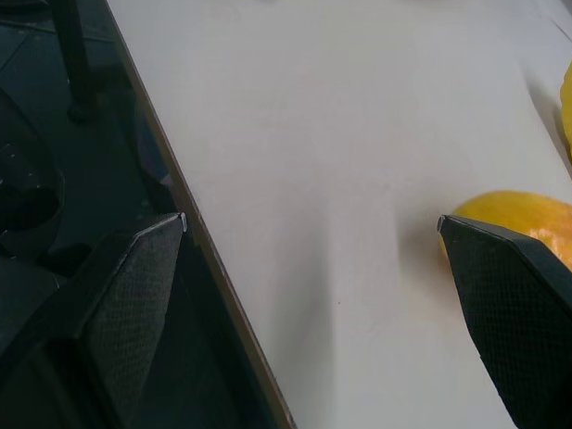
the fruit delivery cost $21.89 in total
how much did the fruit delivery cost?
$21.89
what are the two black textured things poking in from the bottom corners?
gripper fingers
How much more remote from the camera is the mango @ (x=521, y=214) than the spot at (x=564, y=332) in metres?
0.100 metres
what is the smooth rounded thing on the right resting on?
it's resting on a pale, flat surface.
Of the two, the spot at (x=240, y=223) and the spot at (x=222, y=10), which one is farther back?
The spot at (x=222, y=10)
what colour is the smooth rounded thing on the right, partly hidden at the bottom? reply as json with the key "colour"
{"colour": "yellow"}
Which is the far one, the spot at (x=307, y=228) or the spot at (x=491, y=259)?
The spot at (x=307, y=228)
